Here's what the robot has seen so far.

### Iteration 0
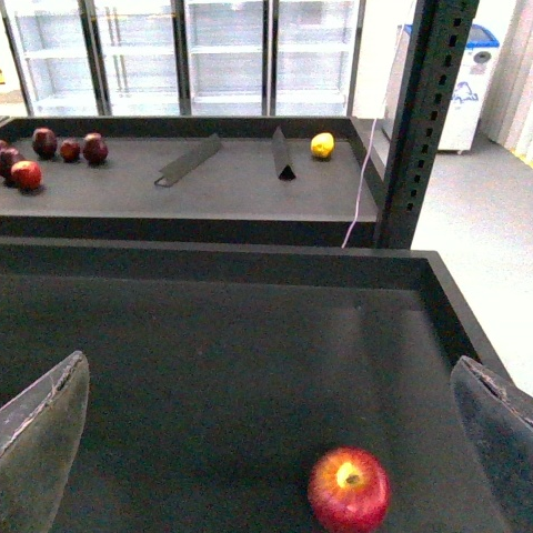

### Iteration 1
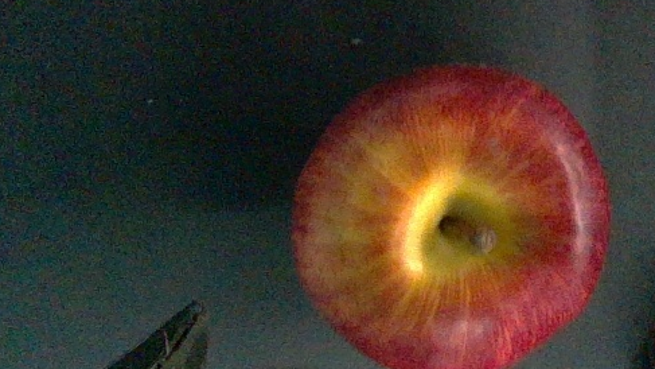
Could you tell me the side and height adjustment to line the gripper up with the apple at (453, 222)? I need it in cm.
Right by 1 centimetre; up by 1 centimetre
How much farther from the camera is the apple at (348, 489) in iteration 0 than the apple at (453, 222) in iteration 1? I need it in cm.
30 centimetres
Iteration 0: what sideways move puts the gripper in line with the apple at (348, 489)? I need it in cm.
Right by 10 centimetres
